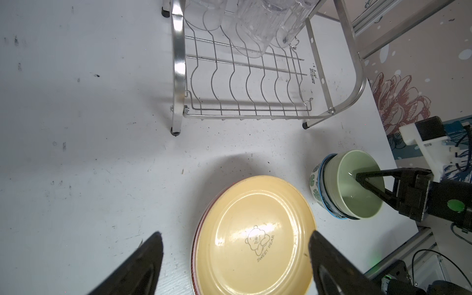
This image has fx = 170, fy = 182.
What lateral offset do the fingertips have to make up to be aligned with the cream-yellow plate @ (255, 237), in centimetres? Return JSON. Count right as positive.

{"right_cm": 3.4}

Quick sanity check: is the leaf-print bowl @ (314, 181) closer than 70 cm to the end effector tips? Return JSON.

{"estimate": true}

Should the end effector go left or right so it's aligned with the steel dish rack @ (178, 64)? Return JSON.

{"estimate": "left"}

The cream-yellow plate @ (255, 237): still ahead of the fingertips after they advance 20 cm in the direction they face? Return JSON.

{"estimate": false}

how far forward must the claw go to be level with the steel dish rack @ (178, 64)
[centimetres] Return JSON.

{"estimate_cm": 12.0}

